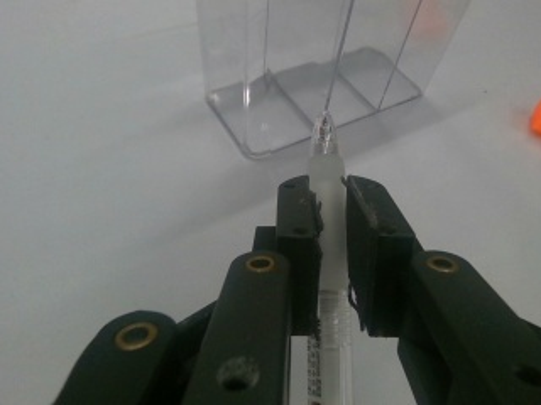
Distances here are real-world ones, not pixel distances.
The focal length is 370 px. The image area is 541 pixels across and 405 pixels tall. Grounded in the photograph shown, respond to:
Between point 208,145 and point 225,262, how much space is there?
6.7cm

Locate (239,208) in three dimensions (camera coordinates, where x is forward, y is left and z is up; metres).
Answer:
(0.170, 0.014, -0.003)

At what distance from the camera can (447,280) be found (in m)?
0.066

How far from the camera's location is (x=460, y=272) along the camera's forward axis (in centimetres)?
6.8

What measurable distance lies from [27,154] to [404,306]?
183 millimetres

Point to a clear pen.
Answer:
(323, 181)

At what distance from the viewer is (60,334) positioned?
0.134 m

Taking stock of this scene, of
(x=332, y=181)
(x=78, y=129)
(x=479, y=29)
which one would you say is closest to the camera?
(x=332, y=181)

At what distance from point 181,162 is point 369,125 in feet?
0.350

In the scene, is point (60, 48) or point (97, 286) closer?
point (97, 286)

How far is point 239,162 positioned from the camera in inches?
7.32

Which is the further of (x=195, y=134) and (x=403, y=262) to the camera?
(x=195, y=134)

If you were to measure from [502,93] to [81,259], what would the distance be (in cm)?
26.5

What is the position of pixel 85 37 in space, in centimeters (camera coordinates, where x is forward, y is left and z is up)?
(23.8, 11.8, 10.5)

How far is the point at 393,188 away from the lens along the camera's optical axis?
0.599ft

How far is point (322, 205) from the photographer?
4.07 inches

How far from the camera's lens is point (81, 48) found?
23.1 centimetres

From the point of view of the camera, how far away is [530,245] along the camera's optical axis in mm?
168

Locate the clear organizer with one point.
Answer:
(322, 68)
